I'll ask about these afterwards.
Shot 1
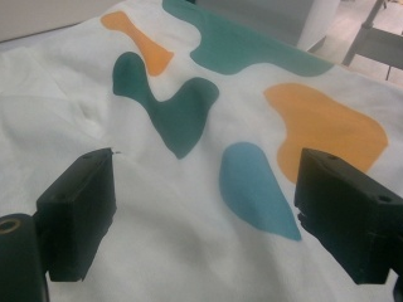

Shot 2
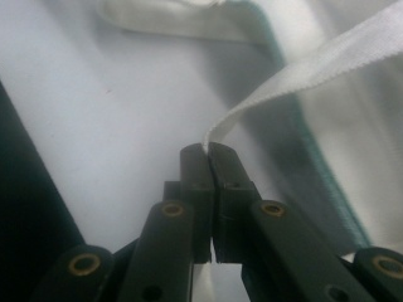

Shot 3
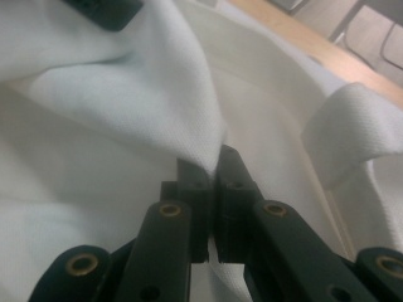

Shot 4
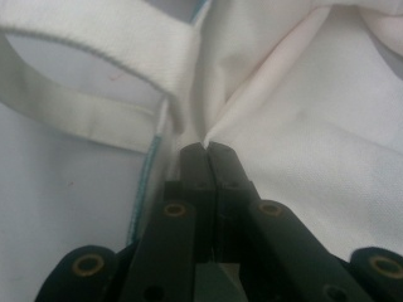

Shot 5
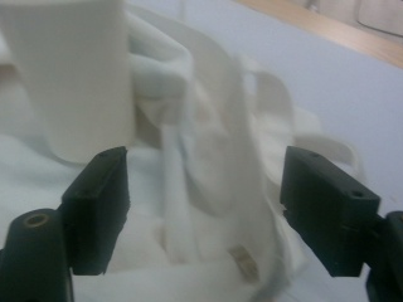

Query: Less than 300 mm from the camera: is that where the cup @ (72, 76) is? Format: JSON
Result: {"value": true}
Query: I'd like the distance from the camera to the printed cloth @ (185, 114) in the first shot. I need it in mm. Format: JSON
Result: {"value_mm": 225}
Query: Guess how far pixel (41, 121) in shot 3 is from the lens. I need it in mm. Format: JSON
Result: {"value_mm": 172}
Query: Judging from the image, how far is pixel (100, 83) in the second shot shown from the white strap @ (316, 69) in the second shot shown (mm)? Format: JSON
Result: {"value_mm": 122}
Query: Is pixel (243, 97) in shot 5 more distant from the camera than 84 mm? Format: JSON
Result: {"value": true}
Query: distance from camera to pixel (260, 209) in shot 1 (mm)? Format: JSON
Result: {"value_mm": 156}
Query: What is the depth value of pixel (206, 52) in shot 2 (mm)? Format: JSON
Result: {"value_mm": 176}
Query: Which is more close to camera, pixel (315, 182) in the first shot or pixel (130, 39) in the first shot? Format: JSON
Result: {"value": "pixel (315, 182) in the first shot"}
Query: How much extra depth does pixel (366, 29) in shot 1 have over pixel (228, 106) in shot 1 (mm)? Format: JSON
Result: {"value_mm": 1249}
